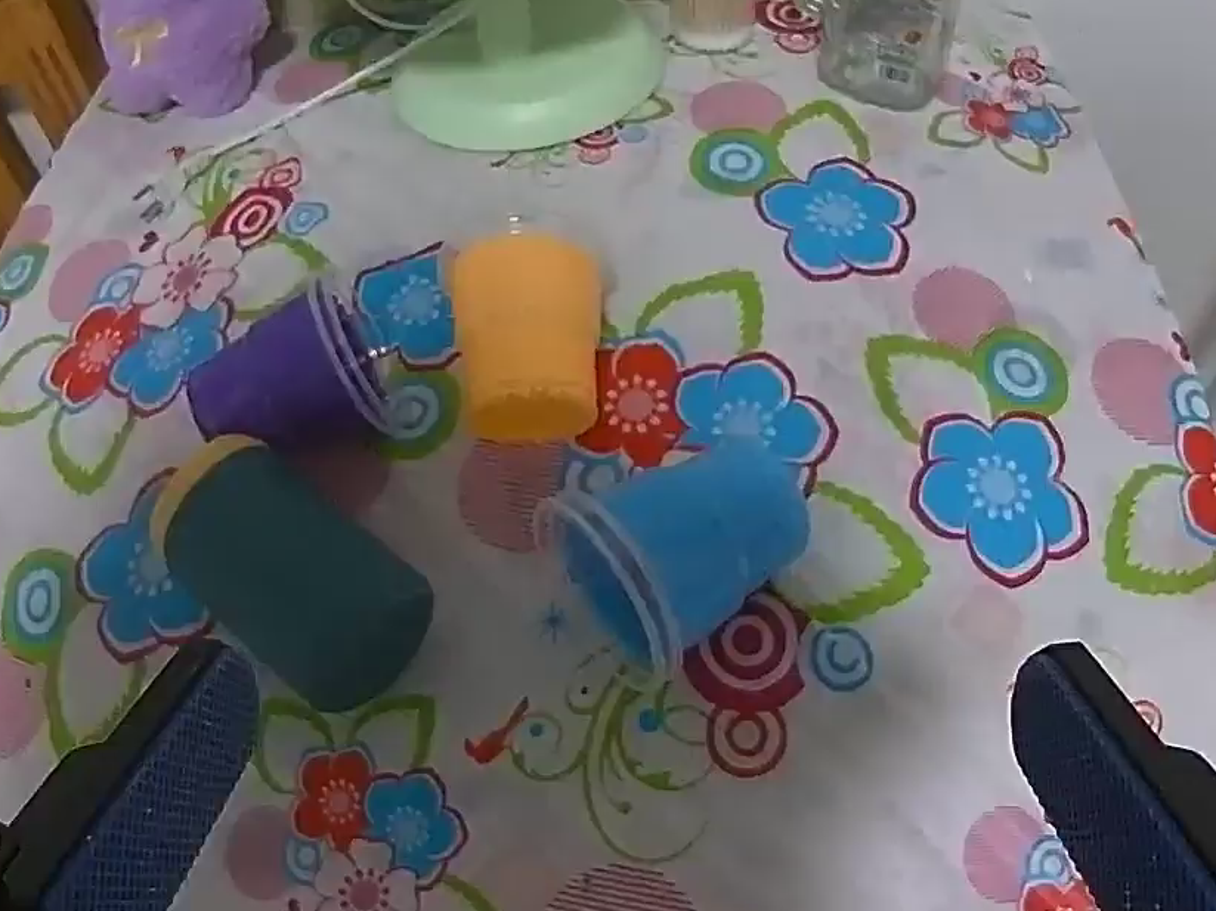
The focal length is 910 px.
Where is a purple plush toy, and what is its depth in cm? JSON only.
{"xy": [183, 22], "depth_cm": 51.2}
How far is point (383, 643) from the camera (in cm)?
30.8
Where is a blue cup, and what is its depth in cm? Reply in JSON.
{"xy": [668, 549], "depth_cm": 29.2}
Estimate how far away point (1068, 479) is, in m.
0.369
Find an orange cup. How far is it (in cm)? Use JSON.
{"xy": [520, 290], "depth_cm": 36.7}
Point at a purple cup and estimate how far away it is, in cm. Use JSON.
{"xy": [299, 383], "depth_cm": 35.5}
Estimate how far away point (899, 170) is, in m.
0.491
